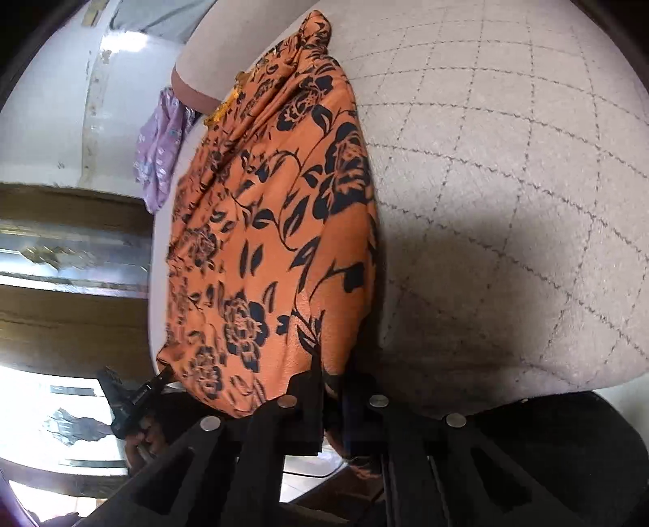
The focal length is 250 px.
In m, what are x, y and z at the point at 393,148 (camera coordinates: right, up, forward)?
(0.040, 0.083, 0.129)

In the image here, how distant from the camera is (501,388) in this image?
83 mm

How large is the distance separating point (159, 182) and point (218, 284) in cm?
70.0

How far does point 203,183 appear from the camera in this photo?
0.913ft

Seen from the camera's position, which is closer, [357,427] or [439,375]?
[357,427]

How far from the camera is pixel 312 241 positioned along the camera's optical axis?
13.9 centimetres

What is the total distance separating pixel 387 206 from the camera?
12.9 cm

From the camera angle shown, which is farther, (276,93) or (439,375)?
(276,93)

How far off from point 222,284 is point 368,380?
16.6cm

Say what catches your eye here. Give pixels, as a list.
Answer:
- wooden cabinet (68, 243)

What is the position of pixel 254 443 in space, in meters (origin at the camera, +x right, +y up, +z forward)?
(-0.021, -0.045, 0.059)

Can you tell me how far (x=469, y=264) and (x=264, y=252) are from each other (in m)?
0.130

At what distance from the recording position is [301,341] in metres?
0.127

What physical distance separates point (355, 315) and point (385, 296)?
0.028 meters

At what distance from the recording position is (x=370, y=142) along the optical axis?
0.457 feet

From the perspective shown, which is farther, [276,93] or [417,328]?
[276,93]

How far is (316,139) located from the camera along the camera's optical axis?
152 mm

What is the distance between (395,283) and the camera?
0.123 m
